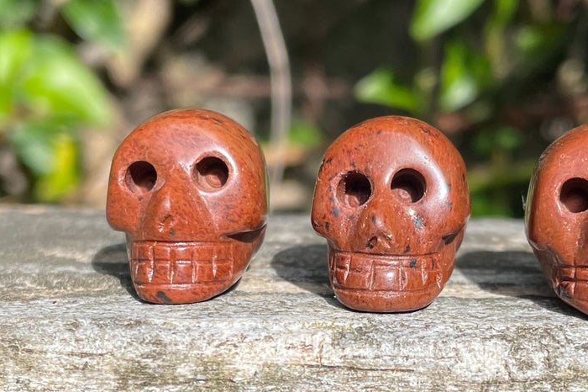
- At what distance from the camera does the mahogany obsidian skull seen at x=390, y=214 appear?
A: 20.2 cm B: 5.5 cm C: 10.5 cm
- A
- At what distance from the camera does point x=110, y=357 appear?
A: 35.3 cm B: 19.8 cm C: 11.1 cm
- B
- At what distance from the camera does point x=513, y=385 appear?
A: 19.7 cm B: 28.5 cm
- A
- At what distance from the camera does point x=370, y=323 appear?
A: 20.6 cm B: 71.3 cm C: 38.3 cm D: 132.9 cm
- A
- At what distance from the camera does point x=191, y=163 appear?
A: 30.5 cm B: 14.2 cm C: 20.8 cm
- C
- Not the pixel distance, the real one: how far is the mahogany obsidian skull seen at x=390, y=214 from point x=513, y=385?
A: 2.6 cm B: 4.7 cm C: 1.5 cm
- A
